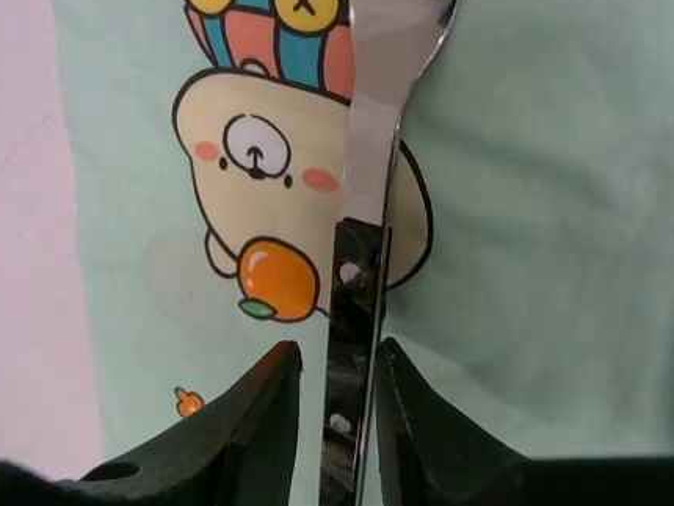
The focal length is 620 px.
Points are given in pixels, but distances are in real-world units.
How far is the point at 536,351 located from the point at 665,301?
3.0cm

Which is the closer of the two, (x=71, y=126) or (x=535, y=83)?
(x=535, y=83)

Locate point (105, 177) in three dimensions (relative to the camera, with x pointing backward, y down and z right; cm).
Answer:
(-18.5, -2.2, -6.8)

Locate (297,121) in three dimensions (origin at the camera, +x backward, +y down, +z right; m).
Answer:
(-0.146, -0.031, -0.009)

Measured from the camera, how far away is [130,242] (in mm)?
191

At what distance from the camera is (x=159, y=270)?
0.189 meters

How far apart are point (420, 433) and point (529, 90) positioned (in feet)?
0.228

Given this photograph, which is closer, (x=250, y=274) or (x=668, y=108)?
(x=668, y=108)

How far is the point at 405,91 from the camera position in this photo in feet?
0.425

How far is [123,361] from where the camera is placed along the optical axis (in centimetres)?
21.6

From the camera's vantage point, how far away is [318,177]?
14.9cm

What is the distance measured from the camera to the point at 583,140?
0.116 m

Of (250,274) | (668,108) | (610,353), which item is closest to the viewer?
(668,108)

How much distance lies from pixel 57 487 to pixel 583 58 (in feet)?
0.352

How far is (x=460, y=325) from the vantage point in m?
0.144

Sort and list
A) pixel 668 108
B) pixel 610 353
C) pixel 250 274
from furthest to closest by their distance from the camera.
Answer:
pixel 250 274, pixel 610 353, pixel 668 108

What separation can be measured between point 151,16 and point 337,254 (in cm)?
7.5

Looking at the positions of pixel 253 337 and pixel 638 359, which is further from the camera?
pixel 253 337

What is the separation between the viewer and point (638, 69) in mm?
107

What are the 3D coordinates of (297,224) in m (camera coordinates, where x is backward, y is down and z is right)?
(-0.157, -0.007, -0.010)

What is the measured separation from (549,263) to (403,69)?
5.0 centimetres

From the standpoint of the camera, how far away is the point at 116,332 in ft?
0.697

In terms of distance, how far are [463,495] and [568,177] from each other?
9.4cm
